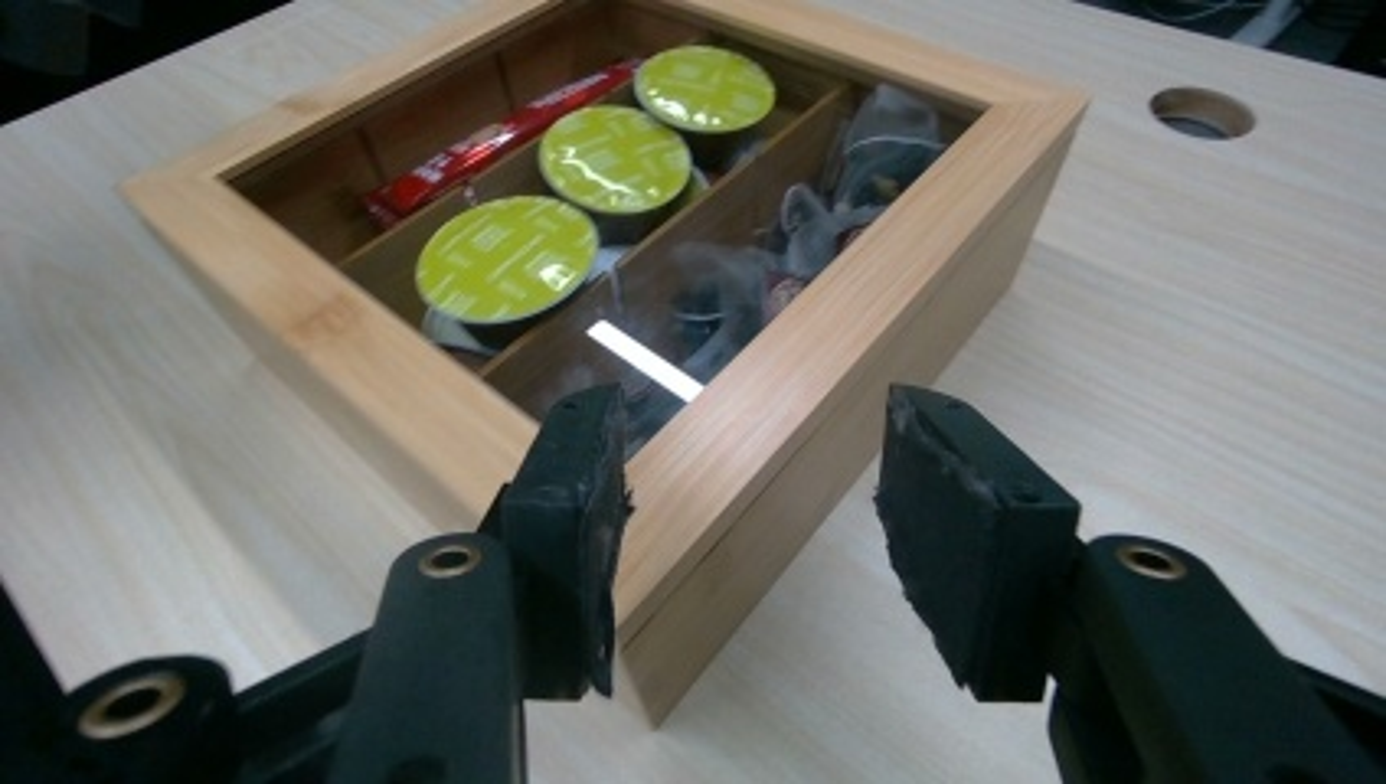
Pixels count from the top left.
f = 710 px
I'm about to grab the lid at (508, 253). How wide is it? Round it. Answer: around 2 inches
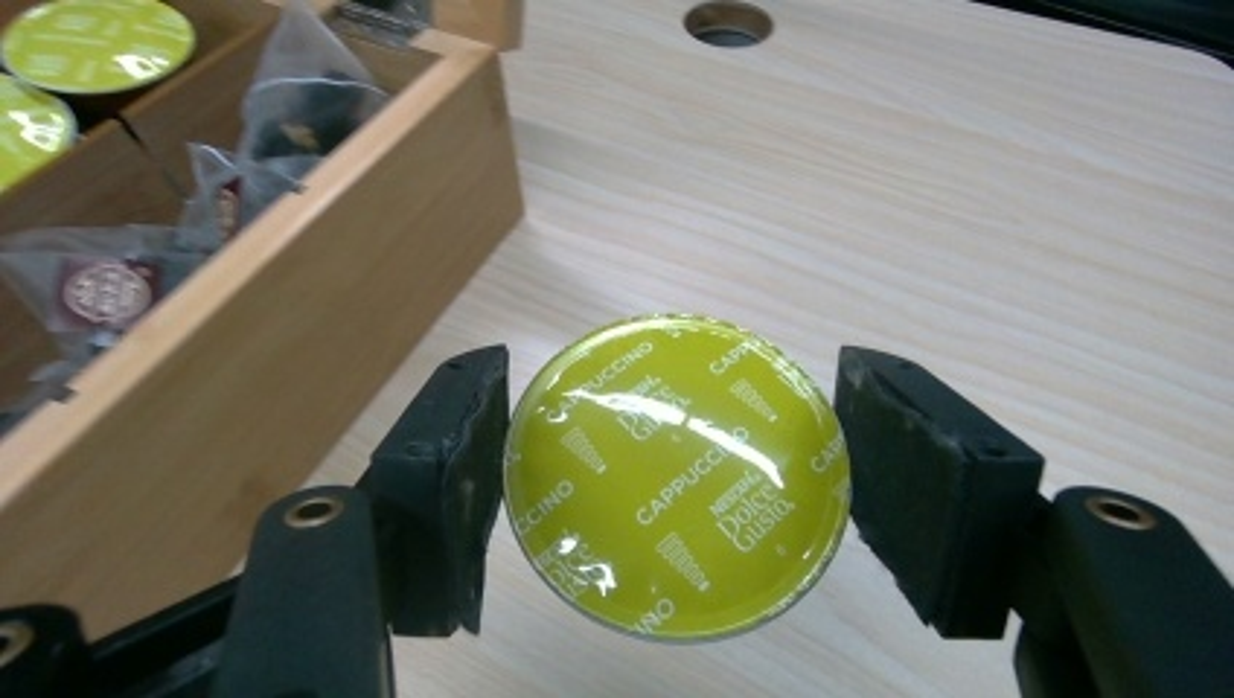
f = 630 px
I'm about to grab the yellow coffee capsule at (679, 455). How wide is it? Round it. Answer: around 2 inches
